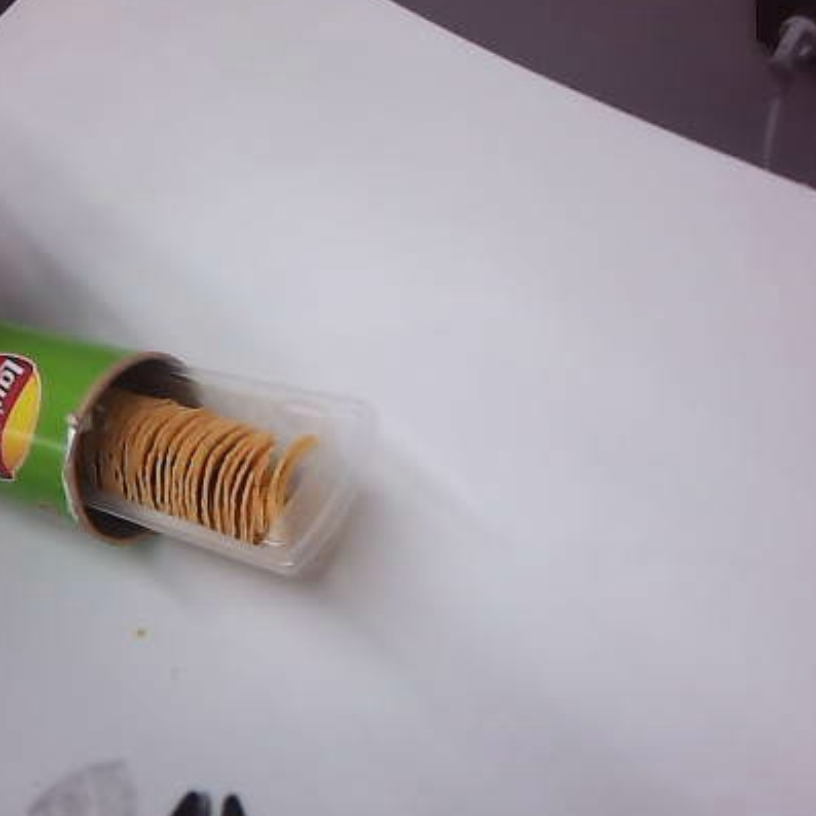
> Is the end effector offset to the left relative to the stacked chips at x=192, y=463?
nope
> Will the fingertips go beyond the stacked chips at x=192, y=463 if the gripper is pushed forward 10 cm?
nope
